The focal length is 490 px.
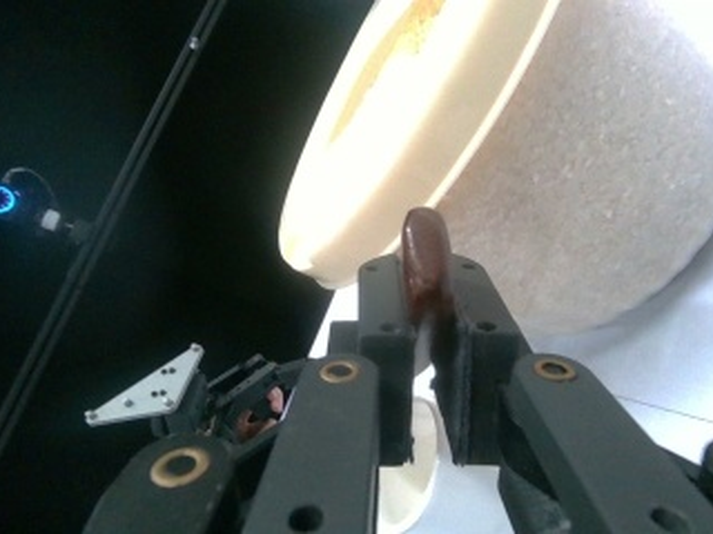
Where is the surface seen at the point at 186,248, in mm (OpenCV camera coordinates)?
(-397, -44, 1147)

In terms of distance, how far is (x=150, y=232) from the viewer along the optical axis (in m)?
1.122

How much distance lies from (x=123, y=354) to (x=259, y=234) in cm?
40.8

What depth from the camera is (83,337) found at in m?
1.070

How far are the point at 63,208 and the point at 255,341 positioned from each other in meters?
0.513

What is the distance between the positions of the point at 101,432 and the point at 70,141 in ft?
2.104

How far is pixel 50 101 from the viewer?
3.469 feet

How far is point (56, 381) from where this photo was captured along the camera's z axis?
3.446 feet

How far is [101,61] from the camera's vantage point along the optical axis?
109.5 cm

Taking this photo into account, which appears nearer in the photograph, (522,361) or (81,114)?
(522,361)

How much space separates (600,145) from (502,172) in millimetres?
35

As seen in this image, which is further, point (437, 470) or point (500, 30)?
point (437, 470)

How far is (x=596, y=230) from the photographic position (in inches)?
6.72

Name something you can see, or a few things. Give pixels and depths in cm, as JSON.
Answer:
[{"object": "bin", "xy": [573, 167], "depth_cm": 15.9}, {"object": "spoon handle", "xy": [420, 248], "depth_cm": 8.8}]

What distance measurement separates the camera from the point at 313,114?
1256 mm

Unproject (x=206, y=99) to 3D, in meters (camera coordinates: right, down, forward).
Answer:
(-0.359, -0.403, 1.170)

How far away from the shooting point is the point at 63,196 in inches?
41.91

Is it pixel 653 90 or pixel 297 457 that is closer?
pixel 297 457
